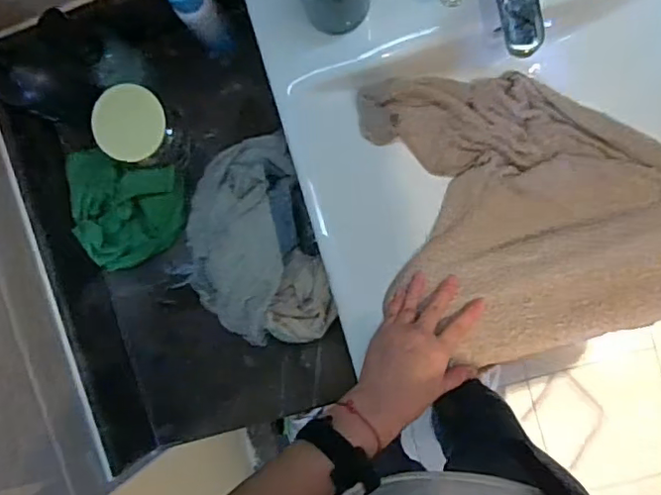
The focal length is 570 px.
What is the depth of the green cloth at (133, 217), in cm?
71.7
